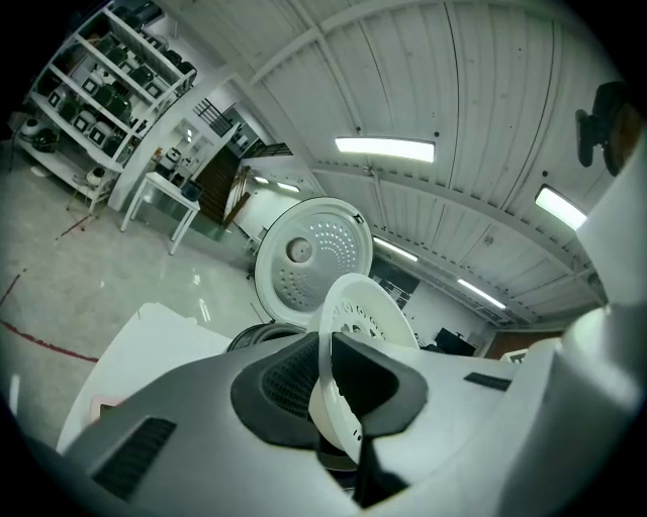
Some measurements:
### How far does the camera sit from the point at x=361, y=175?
Its depth is about 2.31 m.

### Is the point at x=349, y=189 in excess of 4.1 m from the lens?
no

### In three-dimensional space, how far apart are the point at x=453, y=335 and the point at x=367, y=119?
~5.32 m

